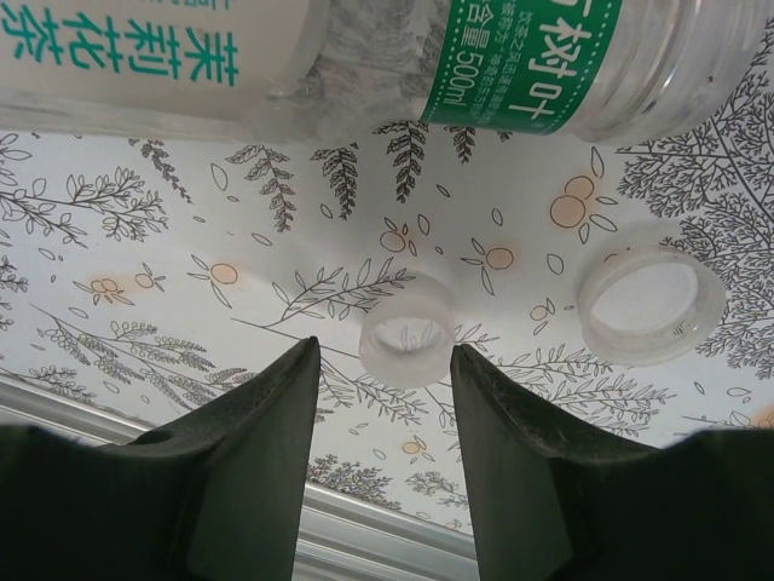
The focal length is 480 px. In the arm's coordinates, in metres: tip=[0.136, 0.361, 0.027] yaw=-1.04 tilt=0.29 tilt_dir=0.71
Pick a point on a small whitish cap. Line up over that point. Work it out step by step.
Small whitish cap: at (408, 344)
Going straight down, the gripper lands at: (386, 321)
Gap right in the picture ≈ 0.007 m
Gap up in the picture ≈ -0.009 m
Picture right, in the arm's axes = (cos(yaw), sin(yaw)) = (cos(-1.04), sin(-1.04)) = (0.506, -0.862)
Picture up, in the arm's axes = (-sin(yaw), cos(yaw)) = (0.862, 0.506)
Move = gap right × picture right + gap up × picture up = 0.007 × (0.506, -0.862) + (-0.009) × (0.862, 0.506) = (-0.004, -0.011) m
Target = tip + move = (0.136, 0.361) + (-0.004, -0.011) = (0.132, 0.350) m
Distance to move = √((-0.004)² + (-0.011)²) = 0.012 m
Lined up already (within 0.02 m)? 0.012 < 0.02, so yes
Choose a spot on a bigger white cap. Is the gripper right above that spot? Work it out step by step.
Bigger white cap: at (652, 306)
Going straight down, the gripper lands at: (386, 321)
Gap right in the picture ≈ 0.085 m
Gap up in the picture ≈ 0.010 m
Picture right, in the arm's axes = (cos(yaw), sin(yaw)) = (cos(-1.04), sin(-1.04)) = (0.506, -0.862)
Picture up, in the arm's axes = (-sin(yaw), cos(yaw)) = (0.862, 0.506)
Move = gap right × picture right + gap up × picture up = 0.085 × (0.506, -0.862) + 0.010 × (0.862, 0.506) = (0.052, -0.068) m
Target = tip + move = (0.136, 0.361) + (0.052, -0.068) = (0.188, 0.293) m
Distance to move = √(0.052² + (-0.068)²) = 0.086 m
Lined up (within 0.02 m)? 0.086 ≥ 0.02, so no
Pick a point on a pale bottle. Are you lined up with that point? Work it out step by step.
Pale bottle: at (180, 59)
Going straight down, the gripper lands at: (386, 321)
Gap right in the picture ≈ -0.025 m
Gap up in the picture ≈ 0.089 m
Picture right, in the arm's axes = (cos(yaw), sin(yaw)) = (cos(-1.04), sin(-1.04)) = (0.506, -0.862)
Picture up, in the arm's axes = (-sin(yaw), cos(yaw)) = (0.862, 0.506)
Move = gap right × picture right + gap up × picture up = -0.025 × (0.506, -0.862) + 0.089 × (0.862, 0.506) = (0.064, 0.067) m
Target = tip + move = (0.136, 0.361) + (0.064, 0.067) = (0.200, 0.428) m
Distance to move = √(0.064² + 0.067²) = 0.093 m
Lined up (within 0.02 m)? 0.093 ≥ 0.02, so no
